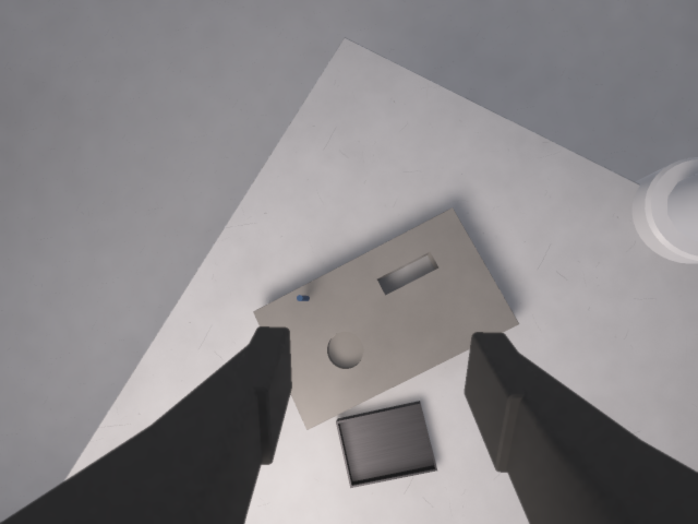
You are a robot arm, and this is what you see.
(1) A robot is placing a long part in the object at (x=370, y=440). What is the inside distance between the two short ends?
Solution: 7 centimeters.
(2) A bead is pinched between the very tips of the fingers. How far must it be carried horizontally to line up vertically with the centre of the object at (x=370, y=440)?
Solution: 11 centimeters.
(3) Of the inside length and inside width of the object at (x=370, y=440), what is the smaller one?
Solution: 5 centimeters.
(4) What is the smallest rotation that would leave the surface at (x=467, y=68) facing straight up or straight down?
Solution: 0°.
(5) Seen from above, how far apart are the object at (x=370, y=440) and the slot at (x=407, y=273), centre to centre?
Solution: 15 centimeters.
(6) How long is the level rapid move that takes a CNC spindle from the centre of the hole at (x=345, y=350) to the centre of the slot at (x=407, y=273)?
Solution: 9 centimeters.
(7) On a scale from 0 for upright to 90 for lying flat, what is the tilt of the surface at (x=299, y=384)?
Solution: 90°.
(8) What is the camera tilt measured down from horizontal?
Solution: 81°.
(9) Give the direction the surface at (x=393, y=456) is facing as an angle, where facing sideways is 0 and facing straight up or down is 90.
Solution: 90°.
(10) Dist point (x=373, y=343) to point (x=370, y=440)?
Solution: 9 centimeters.
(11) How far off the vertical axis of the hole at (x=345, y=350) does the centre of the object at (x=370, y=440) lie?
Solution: 9 centimeters.
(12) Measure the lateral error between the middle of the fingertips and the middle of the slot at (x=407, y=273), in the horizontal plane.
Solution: 5 centimeters.
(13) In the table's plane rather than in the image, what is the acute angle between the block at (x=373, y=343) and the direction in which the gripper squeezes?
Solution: 28°.
